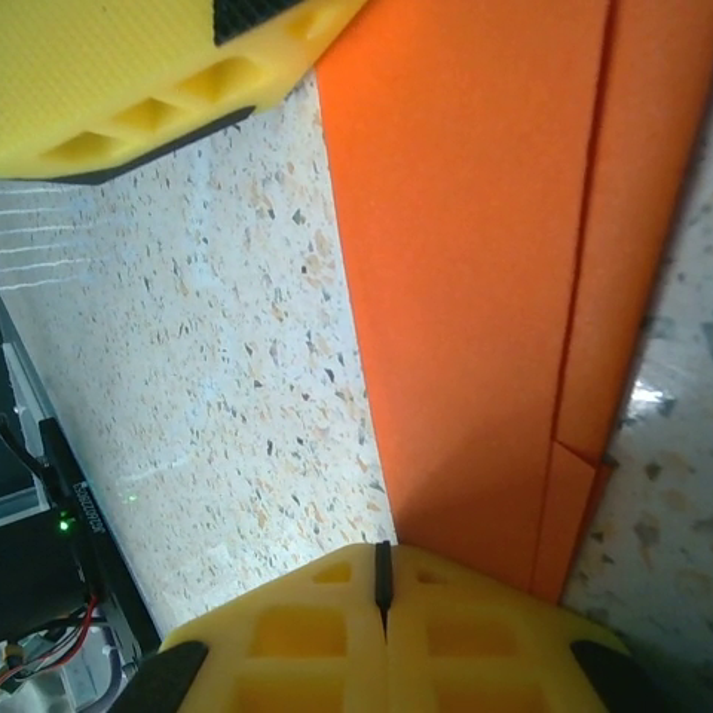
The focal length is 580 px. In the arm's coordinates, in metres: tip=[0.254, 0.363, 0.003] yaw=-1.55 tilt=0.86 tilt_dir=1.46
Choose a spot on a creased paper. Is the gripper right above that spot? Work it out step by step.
Creased paper: pixel (496, 268)
Going straight down, the gripper lands at: (408, 567)
Gap right in the picture ≈ 0.018 m
Gap up in the picture ≈ 0.053 m
Picture right, in the arm's axes = (cos(yaw), sin(yaw)) = (cos(-1.55), sin(-1.55)) = (0.021, -1.000)
Picture up, in the arm's axes = (-sin(yaw), cos(yaw)) = (1.000, 0.021)
Move = gap right × picture right + gap up × picture up = 0.018 × (0.021, -1.000) + 0.053 × (1.000, 0.021) = (0.053, -0.017) m
New position = tip + move = (0.254, 0.363) + (0.053, -0.017) = (0.307, 0.346) m
Length of the move = √(0.053² + (-0.017)²) = 0.056 m
Lined up (within 0.02 m)? 0.056 ≥ 0.02, so no
